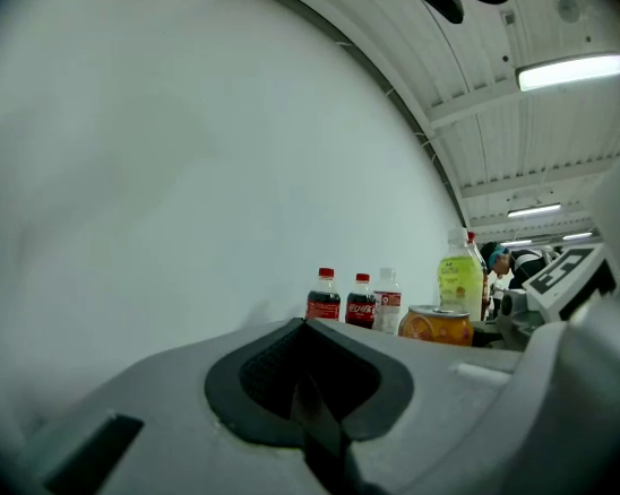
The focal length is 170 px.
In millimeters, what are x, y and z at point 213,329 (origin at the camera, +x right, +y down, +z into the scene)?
(-192, 168, 299)

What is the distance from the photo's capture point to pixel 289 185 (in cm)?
43.6

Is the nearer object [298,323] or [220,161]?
[298,323]

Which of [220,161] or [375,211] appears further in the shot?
[375,211]

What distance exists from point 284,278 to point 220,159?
31.5cm

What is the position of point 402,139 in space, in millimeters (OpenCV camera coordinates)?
(754, -861, 1139)

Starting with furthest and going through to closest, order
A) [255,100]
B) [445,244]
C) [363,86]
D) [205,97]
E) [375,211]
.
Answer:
[445,244]
[363,86]
[375,211]
[255,100]
[205,97]

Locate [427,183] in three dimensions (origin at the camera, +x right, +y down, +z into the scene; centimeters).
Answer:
(116.5, -61.6, 144.3)

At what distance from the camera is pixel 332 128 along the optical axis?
0.577m

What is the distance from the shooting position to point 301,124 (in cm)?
47.8

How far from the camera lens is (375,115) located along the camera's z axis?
2.864 feet

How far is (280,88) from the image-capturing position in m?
0.429

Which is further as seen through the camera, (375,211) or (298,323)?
(375,211)

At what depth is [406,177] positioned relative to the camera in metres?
1.042

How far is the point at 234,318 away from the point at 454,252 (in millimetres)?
404

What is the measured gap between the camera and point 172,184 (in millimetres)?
261

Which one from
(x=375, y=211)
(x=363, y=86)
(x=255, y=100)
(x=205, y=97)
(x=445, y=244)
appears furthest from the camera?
(x=445, y=244)

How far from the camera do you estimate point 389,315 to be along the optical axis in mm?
361

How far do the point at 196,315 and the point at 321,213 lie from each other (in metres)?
0.413

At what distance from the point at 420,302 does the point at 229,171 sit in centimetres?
126.6

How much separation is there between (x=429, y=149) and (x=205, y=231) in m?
2.524

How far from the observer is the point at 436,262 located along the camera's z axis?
135.7 centimetres

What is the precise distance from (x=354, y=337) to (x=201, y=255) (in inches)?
12.47
